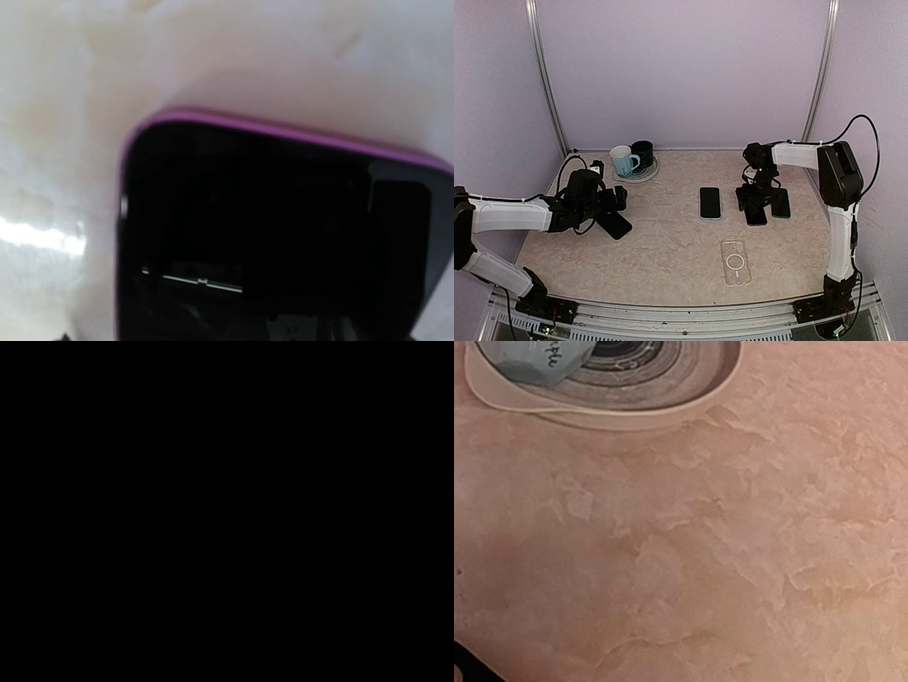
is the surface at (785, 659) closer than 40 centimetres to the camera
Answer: Yes
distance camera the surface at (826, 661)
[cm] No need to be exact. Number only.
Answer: 25
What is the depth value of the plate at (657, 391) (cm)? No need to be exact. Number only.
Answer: 30
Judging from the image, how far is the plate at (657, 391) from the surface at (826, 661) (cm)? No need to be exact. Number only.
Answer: 18
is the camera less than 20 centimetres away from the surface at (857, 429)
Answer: No
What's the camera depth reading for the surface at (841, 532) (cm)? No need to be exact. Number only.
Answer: 30
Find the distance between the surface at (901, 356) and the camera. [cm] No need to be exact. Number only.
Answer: 42
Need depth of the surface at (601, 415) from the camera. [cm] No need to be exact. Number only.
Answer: 27
